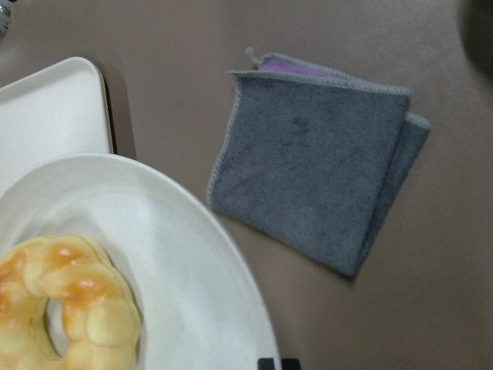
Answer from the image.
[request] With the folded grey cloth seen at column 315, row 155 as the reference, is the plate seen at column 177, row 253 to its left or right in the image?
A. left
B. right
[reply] A
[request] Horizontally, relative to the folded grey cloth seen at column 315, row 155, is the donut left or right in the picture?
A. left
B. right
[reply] A
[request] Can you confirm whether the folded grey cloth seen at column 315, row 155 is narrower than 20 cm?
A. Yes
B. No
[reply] A
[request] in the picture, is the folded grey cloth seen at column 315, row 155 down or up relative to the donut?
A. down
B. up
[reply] B
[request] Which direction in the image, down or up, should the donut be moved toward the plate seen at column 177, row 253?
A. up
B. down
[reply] A
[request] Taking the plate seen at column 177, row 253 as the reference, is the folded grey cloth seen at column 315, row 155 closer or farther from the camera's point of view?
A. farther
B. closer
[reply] A
